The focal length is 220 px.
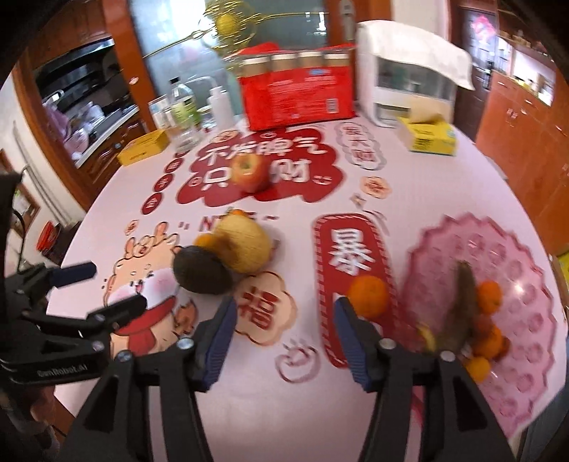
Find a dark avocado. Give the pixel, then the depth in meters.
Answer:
[202,272], 0.231 meters

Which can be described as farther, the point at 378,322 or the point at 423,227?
the point at 423,227

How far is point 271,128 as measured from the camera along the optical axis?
0.50 meters

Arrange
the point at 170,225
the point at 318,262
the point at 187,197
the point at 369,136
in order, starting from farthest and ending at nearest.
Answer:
the point at 369,136
the point at 187,197
the point at 170,225
the point at 318,262

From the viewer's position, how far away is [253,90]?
40.4 centimetres

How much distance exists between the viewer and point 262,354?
212mm

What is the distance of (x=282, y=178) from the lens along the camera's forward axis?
1.220 feet

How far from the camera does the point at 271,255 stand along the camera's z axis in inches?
11.12

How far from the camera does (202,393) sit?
0.616ft

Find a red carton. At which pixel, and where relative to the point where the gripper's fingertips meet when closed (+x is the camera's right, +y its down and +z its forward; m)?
(295,96), offset (0.024, -0.387, 0.298)

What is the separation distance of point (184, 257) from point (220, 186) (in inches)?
7.55

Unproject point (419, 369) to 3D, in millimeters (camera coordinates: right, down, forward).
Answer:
(51, 47, 61)

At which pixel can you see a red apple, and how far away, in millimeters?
[250,171], 323 millimeters

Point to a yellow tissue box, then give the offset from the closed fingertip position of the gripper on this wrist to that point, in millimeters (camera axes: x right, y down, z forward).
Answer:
(429,139), offset (309, -264, 223)

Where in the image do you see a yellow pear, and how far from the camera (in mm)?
(244,245), 225 mm

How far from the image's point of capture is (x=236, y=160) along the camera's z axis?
12.97 inches

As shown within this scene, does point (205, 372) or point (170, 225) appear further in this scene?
point (170, 225)

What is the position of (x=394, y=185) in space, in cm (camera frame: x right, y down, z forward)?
(19.1, -10.3, 33.4)

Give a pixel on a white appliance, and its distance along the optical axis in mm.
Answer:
(409, 82), 347 mm

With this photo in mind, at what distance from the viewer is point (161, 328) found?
23.6cm

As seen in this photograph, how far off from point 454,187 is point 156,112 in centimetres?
86.8

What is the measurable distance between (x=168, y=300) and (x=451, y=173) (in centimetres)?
56.8

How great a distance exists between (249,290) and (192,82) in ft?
2.09
